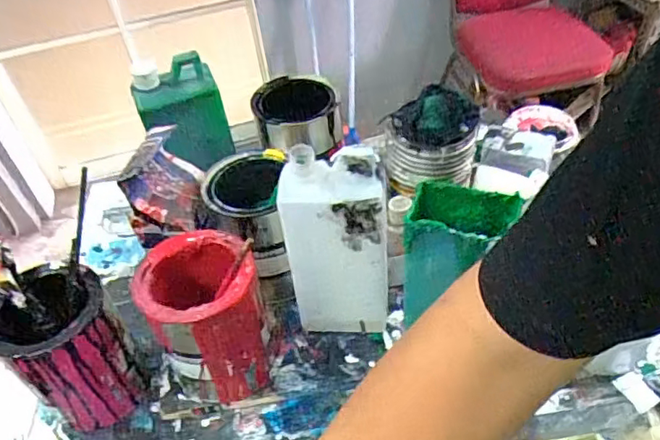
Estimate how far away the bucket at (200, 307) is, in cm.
56.1
